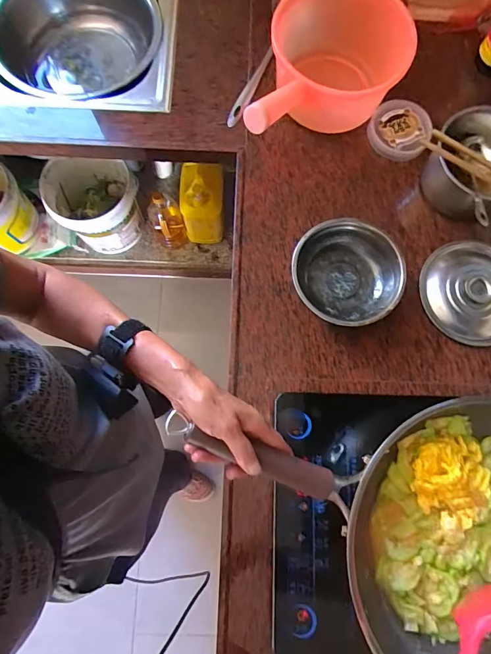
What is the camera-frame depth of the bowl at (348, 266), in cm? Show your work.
Edges: (291, 272), (406, 272)
Physical size across the line of sight ≈ 17.4 cm
Apparent size = 406 - 291 = 115 px
Focal length ≈ 380 px
Distance from the camera = focal length * physical size / apparent size = 380 * 17.4 / 115 = 57.5 cm
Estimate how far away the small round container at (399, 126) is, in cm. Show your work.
Edges: (366, 130), (432, 130)
Physical size across the line of sight ≈ 11.2 cm
Apparent size = 432 - 366 = 66 px
Distance from the camera = focal length * physical size / apparent size = 380 * 11.2 / 66 = 64.5 cm
